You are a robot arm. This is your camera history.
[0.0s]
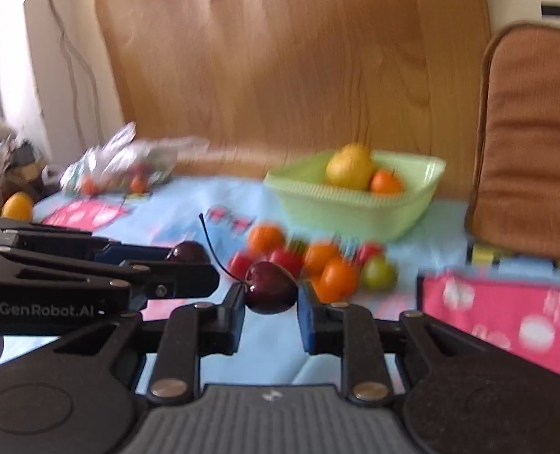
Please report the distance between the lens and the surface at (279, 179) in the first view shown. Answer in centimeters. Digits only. 37.6
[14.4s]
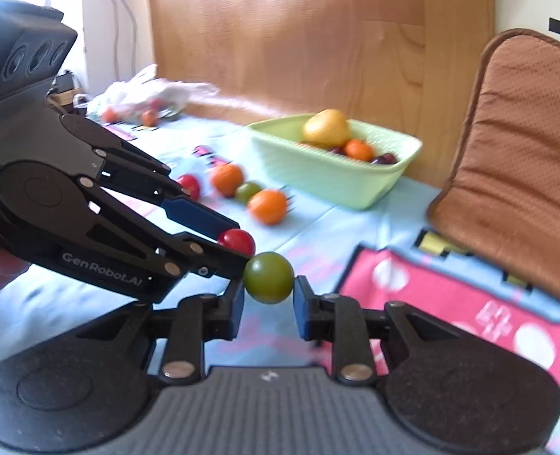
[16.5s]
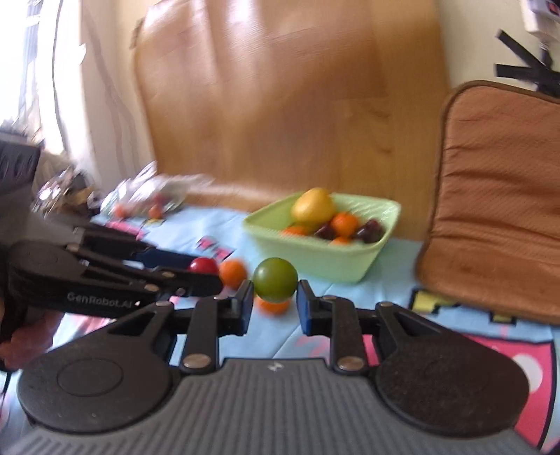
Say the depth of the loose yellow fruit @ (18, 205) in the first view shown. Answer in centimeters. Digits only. 45.9
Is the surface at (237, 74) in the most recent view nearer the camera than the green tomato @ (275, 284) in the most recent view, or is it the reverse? green tomato @ (275, 284) in the most recent view
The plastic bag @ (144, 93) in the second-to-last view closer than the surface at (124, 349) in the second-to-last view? No
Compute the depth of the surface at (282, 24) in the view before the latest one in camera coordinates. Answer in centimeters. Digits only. 39.4
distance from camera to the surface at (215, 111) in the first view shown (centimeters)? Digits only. 57.6
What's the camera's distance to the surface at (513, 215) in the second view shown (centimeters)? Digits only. 26.9
